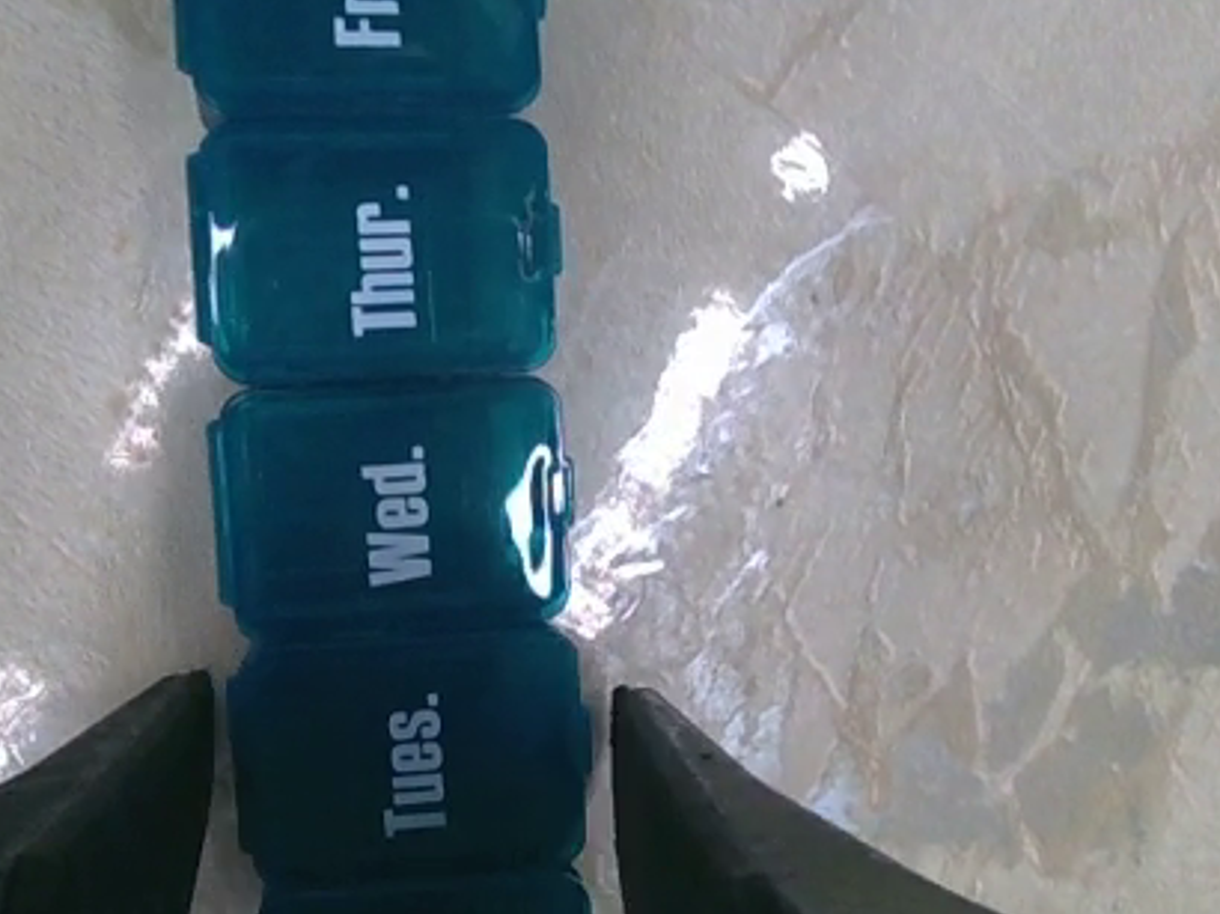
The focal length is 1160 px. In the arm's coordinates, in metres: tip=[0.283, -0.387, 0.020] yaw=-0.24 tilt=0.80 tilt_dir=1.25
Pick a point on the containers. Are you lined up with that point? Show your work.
Containers: at (388, 510)
Spot straight below the gripper: (407, 710)
Error right in the image ≈ -0.003 m
Error up in the image ≈ 0.026 m
Image right, in the arm's axes = (cos(yaw), sin(yaw)) = (cos(-0.24), sin(-0.24)) = (0.971, -0.238)
Image up, in the arm's axes = (-sin(yaw), cos(yaw)) = (0.238, 0.971)
Move = error right * image right + error up * image up = -0.003 * (0.971, -0.238) + 0.026 * (0.238, 0.971) = (0.003, 0.026) m
Goal = tip + move = (0.283, -0.387) + (0.003, 0.026) = (0.286, -0.361) m
Distance to move = sqrt(0.003^2 + 0.026^2) = 0.026 m
Lined up (within 0.02 m)? 0.026 >= 0.02, so no
